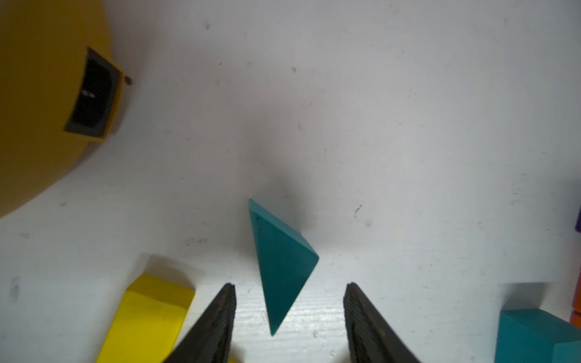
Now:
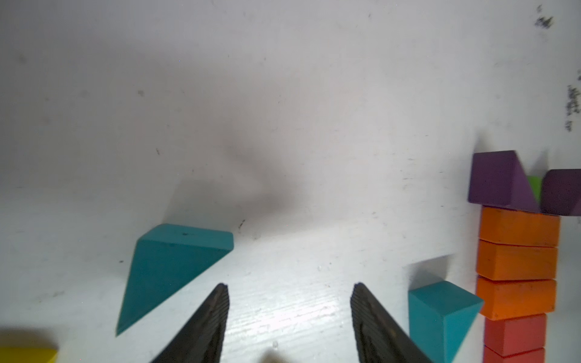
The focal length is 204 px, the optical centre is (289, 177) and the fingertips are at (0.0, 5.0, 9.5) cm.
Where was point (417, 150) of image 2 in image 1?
[532, 167]
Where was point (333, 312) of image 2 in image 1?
[426, 314]
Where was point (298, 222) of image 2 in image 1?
[408, 217]
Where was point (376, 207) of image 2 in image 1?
[483, 217]
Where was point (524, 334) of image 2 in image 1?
out of view
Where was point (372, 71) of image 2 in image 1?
[500, 78]
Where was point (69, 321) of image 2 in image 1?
[206, 268]
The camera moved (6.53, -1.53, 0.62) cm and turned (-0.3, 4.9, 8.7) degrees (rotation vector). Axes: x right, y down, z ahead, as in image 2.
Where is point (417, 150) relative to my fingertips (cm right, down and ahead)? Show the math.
In image 1: (532, 167)
Lens distortion: small
With the camera's turn undone = (532, 167) rotated by (0.3, -4.9, -8.7) degrees = (490, 135)
Parallax in x = 490 - 417 = 73 px
Pixels from centre = 490 - 289 = 201 px
Depth = (focal length × move right - pixels from centre × move ahead) / parallax = (204 × 6.53 - 201 × 0.62) / 73 = (1332.12 - 124.62) / 73 = 1207.5 / 73 = 16.5 cm
Right of the camera ≈ 10.5 cm
Down from the camera ≈ -2.0 cm
Offset = (right, down, depth) - fingertips = (10.5, -2.0, 16.5) - (0.0, 5.0, 9.5) = (10.5, -7.0, 7.0) cm
Would closing now pinch that exact spot? no
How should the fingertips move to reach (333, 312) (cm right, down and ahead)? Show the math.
In image 1: (426, 314)
Lens distortion: small
With the camera's turn undone = (426, 314) rotated by (0.3, -4.9, -8.7) degrees = (419, 285)
Parallax in x = 419 - 333 = 86 px
Pixels from centre = 419 - 289 = 130 px
Depth = (focal length × move right - pixels from centre × move ahead) / parallax = (204 × 6.53 - 130 × 0.62) / 86 = (1332.12 - 80.6) / 86 = 1251.52 / 86 = 14.6 cm
Right of the camera ≈ 3.2 cm
Down from the camera ≈ 9.1 cm
Offset = (right, down, depth) - fingertips = (3.2, 9.1, 14.6) - (0.0, 5.0, 9.5) = (3.2, 4.1, 5.1) cm
Would closing now pinch that exact spot? no
